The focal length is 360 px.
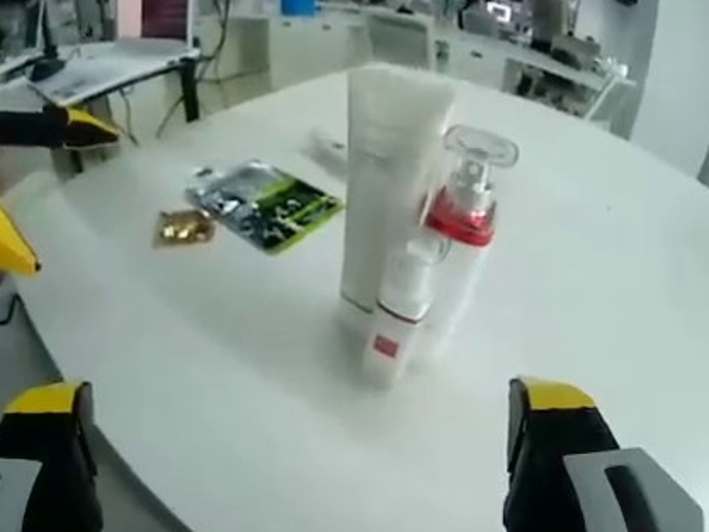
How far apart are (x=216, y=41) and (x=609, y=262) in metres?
3.788

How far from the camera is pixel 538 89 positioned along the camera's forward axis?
275.5cm

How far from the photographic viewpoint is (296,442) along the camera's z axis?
21.0 cm

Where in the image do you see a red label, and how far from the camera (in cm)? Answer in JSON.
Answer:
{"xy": [386, 345], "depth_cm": 21.0}

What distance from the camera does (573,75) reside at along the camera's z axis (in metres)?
1.889

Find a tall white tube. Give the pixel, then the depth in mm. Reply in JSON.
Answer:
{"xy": [390, 189], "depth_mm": 195}

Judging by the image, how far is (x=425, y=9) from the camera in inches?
166.91

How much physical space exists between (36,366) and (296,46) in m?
2.861

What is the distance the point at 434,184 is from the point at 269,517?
0.211 meters

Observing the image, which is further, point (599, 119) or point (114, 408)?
point (599, 119)

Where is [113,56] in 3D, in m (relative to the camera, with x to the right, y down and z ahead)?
(-0.464, -0.406, 0.501)

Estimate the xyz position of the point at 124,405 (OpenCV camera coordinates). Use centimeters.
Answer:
(-15.5, 10.4, 20.3)

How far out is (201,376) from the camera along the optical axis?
0.234m

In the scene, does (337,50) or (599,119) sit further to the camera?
(337,50)

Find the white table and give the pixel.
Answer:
(646,327)

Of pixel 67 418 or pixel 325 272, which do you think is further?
pixel 325 272

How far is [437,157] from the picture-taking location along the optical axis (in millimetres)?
175

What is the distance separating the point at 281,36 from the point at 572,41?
2604 mm

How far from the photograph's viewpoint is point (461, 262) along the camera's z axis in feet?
0.623

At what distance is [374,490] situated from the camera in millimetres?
191

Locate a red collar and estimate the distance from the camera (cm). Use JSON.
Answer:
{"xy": [458, 233], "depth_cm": 18.1}
